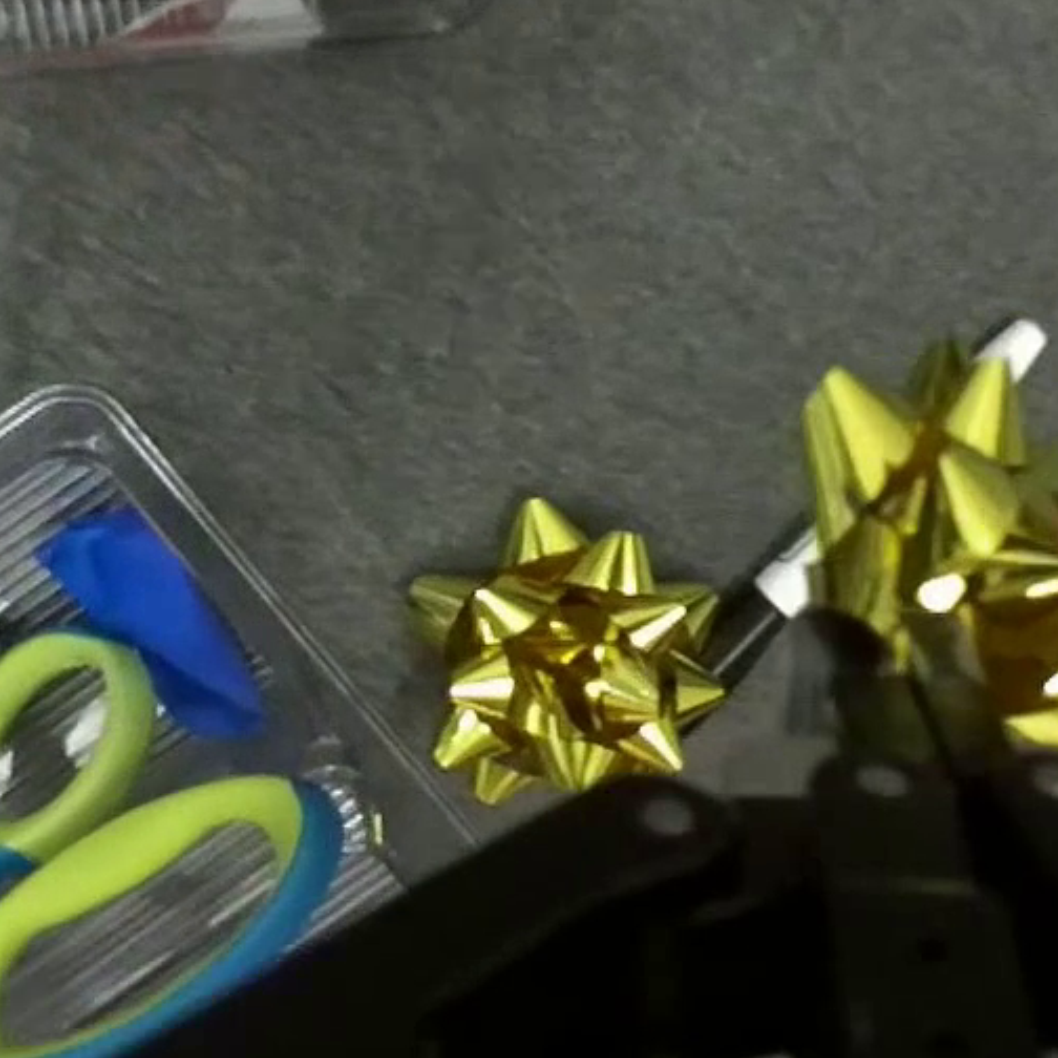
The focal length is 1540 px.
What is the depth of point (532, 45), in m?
0.294
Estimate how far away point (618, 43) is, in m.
0.298
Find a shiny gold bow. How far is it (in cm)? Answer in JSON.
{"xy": [582, 685], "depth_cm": 32.2}
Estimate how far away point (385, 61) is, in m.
0.287
